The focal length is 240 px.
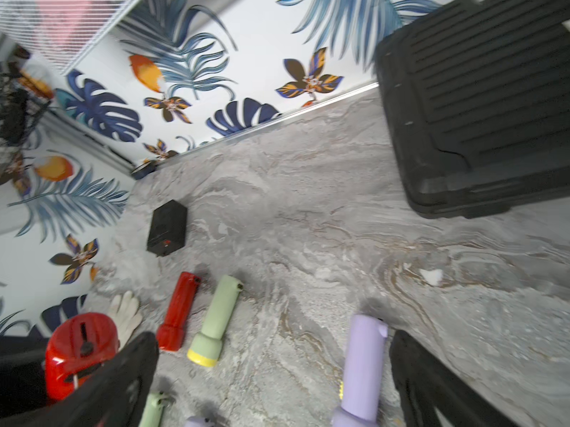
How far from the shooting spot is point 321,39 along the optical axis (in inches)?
16.73

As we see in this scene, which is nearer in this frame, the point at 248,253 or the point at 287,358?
the point at 287,358

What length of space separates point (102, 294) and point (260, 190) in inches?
20.22

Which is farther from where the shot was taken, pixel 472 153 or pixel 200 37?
pixel 200 37

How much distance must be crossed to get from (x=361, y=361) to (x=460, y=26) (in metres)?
0.39

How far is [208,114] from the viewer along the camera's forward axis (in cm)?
60.6

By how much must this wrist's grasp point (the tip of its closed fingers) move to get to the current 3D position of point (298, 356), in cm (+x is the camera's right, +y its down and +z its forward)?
(2.0, 12.5, 22.0)

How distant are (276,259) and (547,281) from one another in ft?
1.00

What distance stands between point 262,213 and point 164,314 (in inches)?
10.71

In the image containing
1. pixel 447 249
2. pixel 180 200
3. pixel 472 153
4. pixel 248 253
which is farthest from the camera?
pixel 180 200

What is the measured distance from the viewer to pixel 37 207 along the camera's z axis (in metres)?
0.62

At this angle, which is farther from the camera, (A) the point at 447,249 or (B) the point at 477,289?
(A) the point at 447,249

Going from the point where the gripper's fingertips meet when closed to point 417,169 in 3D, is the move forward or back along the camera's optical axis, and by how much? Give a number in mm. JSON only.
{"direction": "forward", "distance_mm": 165}

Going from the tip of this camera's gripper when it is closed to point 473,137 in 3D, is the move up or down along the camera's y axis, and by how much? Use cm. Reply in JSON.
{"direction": "up", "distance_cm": 12.0}

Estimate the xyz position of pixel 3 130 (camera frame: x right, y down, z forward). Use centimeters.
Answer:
(-63.6, -17.4, 50.7)

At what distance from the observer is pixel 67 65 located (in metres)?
0.36

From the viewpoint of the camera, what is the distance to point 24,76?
53.9 cm

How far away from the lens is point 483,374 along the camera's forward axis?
0.23 m

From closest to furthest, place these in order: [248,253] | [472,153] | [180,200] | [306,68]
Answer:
1. [472,153]
2. [248,253]
3. [306,68]
4. [180,200]

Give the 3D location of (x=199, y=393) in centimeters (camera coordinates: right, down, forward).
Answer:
(-13.0, 25.4, 36.1)

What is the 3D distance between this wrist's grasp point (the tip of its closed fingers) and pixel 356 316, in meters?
0.21

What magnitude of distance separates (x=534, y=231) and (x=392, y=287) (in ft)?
0.48

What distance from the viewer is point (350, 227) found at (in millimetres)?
354

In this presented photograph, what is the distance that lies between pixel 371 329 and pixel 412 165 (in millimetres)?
172

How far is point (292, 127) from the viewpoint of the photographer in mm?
511

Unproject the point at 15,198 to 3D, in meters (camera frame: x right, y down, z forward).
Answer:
(-0.697, -0.037, 0.586)

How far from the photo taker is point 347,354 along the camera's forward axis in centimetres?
26.6
